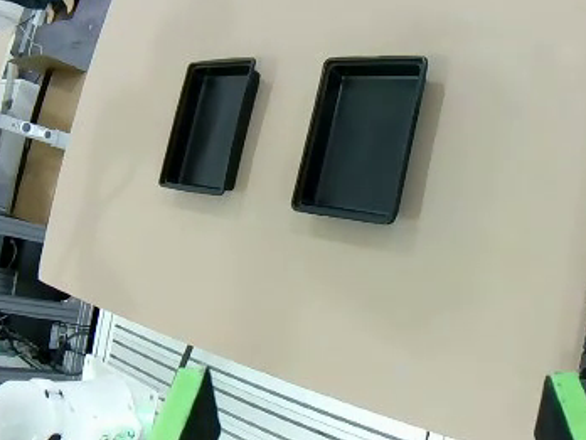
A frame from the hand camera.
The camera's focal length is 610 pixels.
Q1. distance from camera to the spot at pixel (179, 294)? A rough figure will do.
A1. Roughly 84 cm.

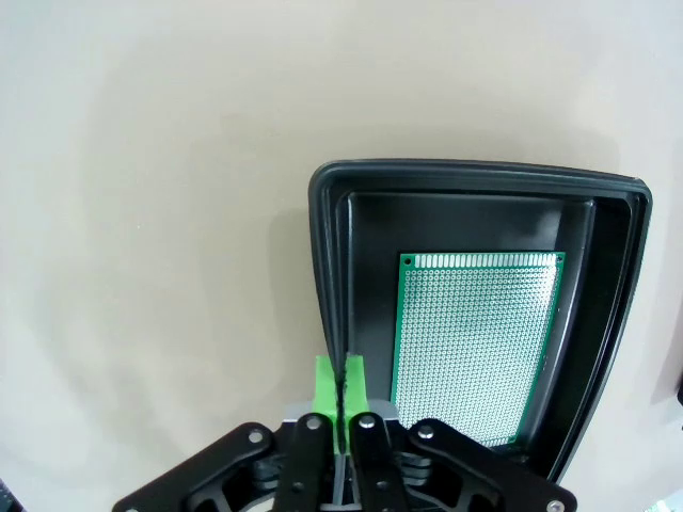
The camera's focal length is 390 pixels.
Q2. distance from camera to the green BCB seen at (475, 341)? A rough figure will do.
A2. Roughly 16 cm.

